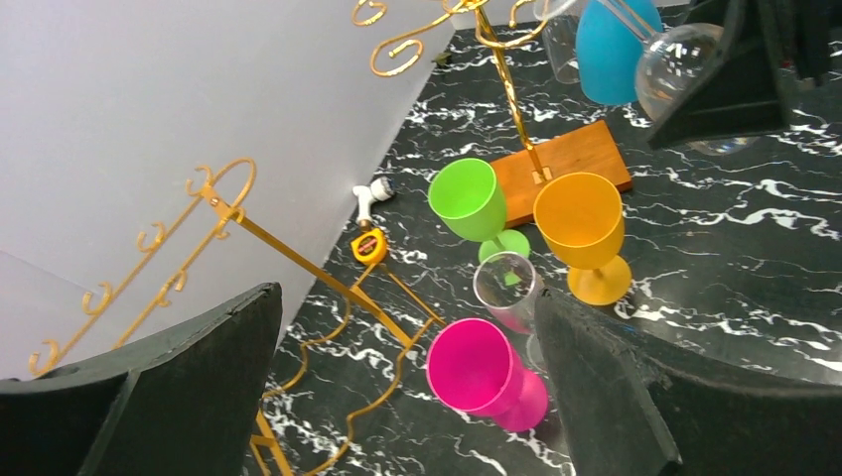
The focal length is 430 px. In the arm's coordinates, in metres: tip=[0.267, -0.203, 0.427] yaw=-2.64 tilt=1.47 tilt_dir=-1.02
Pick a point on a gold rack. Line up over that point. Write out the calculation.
Gold rack: at (229, 212)
Spot straight below the gripper: (579, 448)
Gap right in the image ≈ -0.223 m
Gap up in the image ≈ 0.167 m
Image right, in the arm's axes = (cos(yaw), sin(yaw)) = (cos(-2.64), sin(-2.64)) = (-0.877, -0.481)
Image up, in the arm's axes = (-sin(yaw), cos(yaw)) = (0.481, -0.877)
Move = gap right · image right + gap up · image up = -0.223 · (-0.877, -0.481) + 0.167 · (0.481, -0.877) = (0.276, -0.039) m
New position = tip + move = (0.267, -0.203) + (0.276, -0.039) = (0.543, -0.242) m
Distance to move = √(0.276² + (-0.039)²) = 0.279 m
Lined up before the move (within 0.02 m)? 0.279 ≥ 0.02, so no
